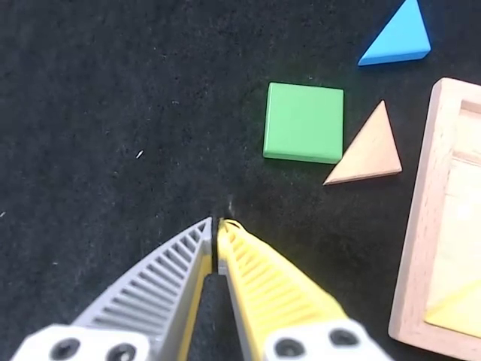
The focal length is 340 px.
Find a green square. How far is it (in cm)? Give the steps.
Pixel: (304, 122)
Endpoints: (266, 119), (342, 126)
Span in pixels = sqrt((342 - 266)^2 + (126 - 119)^2) = 76 px
True span: about 3.4 cm
Depth = focal length * true span / span in pixels = 340 * 3.4 / 76 = 15.2 cm
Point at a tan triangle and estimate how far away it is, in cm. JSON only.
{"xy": [368, 153], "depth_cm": 15.3}
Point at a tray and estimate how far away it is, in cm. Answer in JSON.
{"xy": [432, 226], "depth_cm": 14.4}
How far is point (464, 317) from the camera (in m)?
0.140
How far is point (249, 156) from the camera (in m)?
0.160
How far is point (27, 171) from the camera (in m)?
0.161
